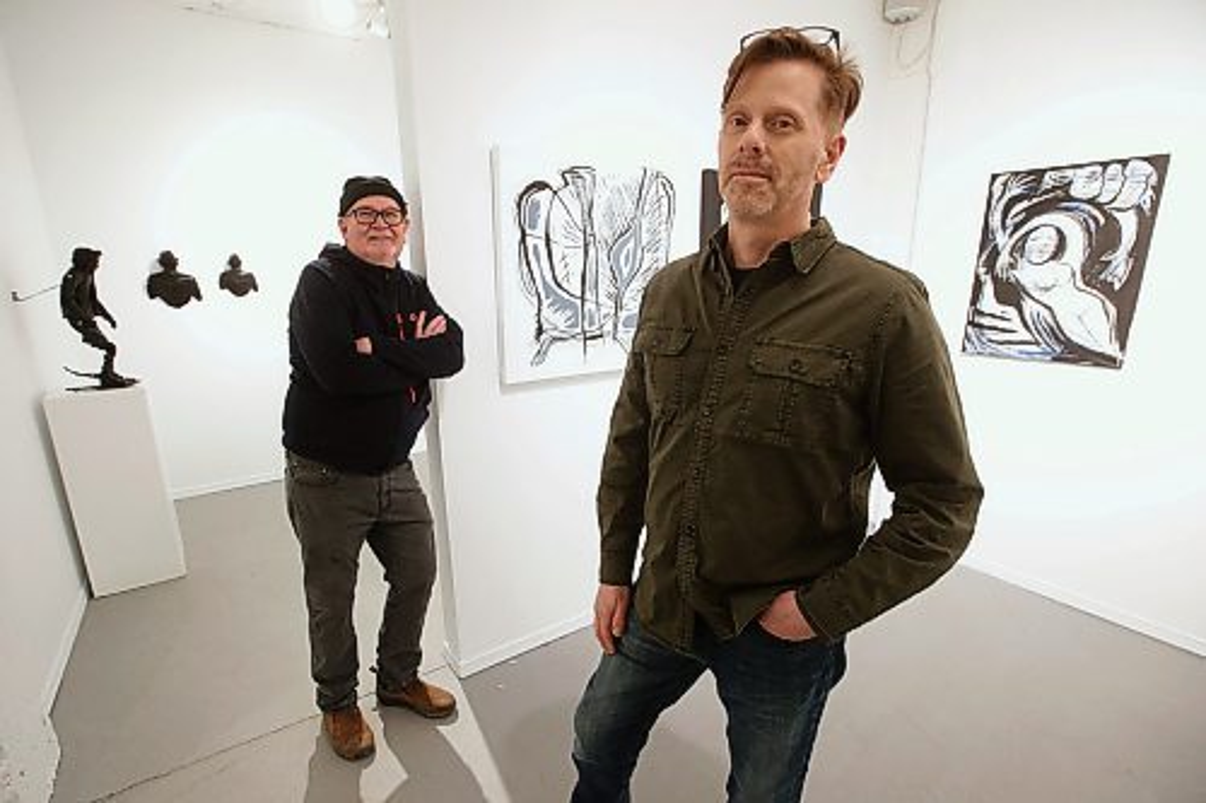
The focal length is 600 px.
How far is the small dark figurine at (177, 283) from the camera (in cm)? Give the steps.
Edge pixels: (159, 253), (201, 300)
Actual span ≈ 33.0 cm
Span in the image = √((201 − 159)² + (300 − 253)²) = 63 px
Distance = focal length × actual span / span in the image = 600 × 33.0 / 63 = 314.3 cm
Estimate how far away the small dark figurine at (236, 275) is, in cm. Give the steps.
Edge pixels: (236, 253), (236, 297)
Actual span ≈ 25.4 cm
Span in the image = 297 − 253 = 44 px
Distance = focal length × actual span / span in the image = 600 × 25.4 / 44 = 346.4 cm
